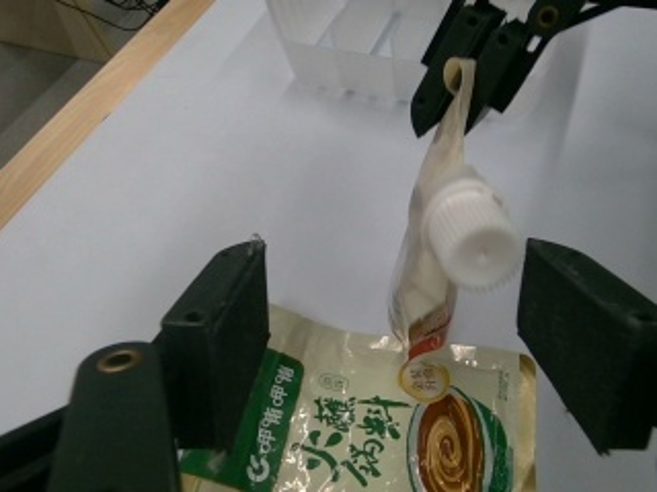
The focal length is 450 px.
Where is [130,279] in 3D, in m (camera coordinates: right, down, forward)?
(-0.145, 0.025, 0.330)

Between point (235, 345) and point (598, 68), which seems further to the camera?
point (598, 68)

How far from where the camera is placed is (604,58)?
14.70 inches

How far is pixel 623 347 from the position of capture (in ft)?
0.216

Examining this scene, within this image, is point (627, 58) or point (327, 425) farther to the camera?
point (627, 58)

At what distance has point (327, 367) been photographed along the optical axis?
0.866 ft

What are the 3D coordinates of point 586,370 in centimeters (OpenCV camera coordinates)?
(4.5, 2.2, 7.5)

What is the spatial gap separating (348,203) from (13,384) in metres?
0.259

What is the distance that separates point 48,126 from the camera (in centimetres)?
47.1

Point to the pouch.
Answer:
[432, 175]

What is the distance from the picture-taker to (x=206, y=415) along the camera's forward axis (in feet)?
0.236

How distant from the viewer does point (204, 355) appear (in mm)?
70

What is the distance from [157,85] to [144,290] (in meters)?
0.232

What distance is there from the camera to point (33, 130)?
1434mm

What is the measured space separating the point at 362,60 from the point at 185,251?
20.4 centimetres

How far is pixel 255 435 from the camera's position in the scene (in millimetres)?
233

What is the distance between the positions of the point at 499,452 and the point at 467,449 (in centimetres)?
1.9

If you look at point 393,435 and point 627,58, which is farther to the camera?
point 627,58
